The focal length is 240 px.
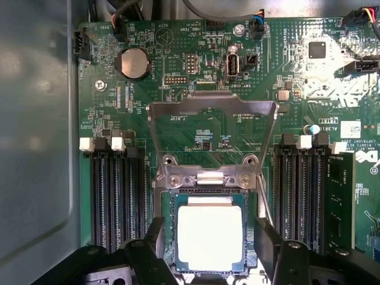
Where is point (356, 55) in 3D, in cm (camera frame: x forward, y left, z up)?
(16.0, -11.1, 5.8)

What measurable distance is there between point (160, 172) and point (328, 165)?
10.9 centimetres

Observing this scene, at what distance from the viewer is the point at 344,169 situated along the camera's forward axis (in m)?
0.137

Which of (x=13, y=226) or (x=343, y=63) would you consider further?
(x=343, y=63)

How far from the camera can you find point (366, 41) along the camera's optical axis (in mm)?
160

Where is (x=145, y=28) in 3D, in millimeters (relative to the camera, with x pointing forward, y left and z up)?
(168, 30, 79)

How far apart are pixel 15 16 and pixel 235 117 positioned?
130mm

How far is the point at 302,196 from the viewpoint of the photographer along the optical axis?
160mm

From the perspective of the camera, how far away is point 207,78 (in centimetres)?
16.6

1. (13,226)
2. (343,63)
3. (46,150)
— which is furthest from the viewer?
(343,63)

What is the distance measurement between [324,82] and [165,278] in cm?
15.4

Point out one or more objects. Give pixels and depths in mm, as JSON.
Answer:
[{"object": "swung-open metal load plate", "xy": [211, 120], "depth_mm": 166}, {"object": "cpu", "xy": [211, 234], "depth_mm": 159}, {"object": "socket", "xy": [208, 194], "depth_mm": 161}]

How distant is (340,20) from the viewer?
161mm

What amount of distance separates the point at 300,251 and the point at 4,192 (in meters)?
0.131

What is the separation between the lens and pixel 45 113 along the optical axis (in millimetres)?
140

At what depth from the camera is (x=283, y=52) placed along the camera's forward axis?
163 mm

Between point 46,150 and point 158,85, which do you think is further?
point 158,85

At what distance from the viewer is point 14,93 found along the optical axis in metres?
0.116
